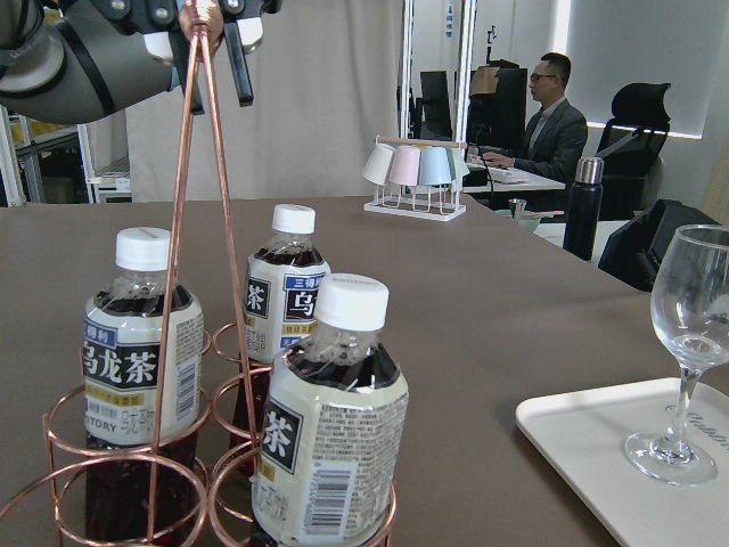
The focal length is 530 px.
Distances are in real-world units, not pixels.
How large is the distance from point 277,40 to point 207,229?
1051 millimetres

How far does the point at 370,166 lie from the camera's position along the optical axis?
1279 mm

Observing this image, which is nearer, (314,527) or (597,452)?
(314,527)

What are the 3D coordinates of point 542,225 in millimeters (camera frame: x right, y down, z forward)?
(537, -142, 1601)

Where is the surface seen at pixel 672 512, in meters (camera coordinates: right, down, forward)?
(0.231, 0.181, 0.394)

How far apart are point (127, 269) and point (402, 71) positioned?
1887 millimetres

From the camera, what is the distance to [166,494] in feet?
0.982

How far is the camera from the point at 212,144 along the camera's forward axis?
6.421ft

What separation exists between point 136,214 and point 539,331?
3.306 ft

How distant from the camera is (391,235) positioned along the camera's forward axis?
1117mm

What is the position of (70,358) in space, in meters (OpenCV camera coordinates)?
(-0.343, 0.100, 0.610)

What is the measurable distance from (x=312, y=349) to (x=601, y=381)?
44.9 cm

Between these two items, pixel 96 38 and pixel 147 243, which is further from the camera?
pixel 96 38

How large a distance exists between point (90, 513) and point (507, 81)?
2203 millimetres

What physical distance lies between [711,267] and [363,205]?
1066mm

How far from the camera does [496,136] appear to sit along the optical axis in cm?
228.7

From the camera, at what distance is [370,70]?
1.956m

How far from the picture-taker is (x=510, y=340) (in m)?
0.663

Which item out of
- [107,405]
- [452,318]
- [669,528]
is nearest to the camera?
[107,405]

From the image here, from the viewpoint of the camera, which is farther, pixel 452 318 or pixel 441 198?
pixel 441 198

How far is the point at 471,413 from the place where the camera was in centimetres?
51.6

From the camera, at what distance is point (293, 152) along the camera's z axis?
2.021 meters

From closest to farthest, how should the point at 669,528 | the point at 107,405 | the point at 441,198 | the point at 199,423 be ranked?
1. the point at 107,405
2. the point at 199,423
3. the point at 669,528
4. the point at 441,198
